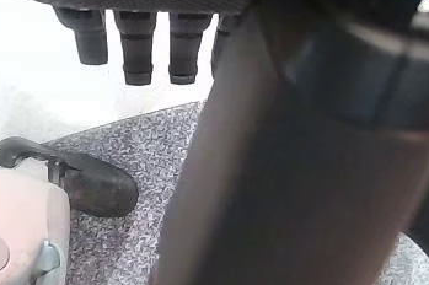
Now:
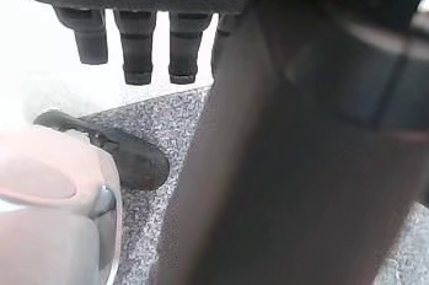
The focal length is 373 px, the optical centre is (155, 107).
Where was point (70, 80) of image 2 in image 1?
[32, 104]
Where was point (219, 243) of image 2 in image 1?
on the gripper
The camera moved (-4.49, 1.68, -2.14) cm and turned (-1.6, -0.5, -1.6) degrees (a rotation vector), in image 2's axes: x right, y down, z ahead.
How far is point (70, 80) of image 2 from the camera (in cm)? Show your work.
In image 1: (32, 104)
Lens distortion: small
Corrected for the turn = (32, 104) rotated by (1.6, 0.5, 1.6) degrees = (36, 90)
Shift in x = 36 - 70 = -34 px
Pixels from centre = 36 - 155 = -119 px
Depth = (focal length * move right - pixels from centre * move ahead) / shift = (373 * (-4.49) - (-119) * (-2.14)) / (-34) = (-1674.77 - 254.66) / (-34) = -1929.43 / (-34) = 56.7 cm
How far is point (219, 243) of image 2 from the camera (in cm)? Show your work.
In image 1: it moves with the camera, so can't triangulate
Depth by eye: about 8.0 cm
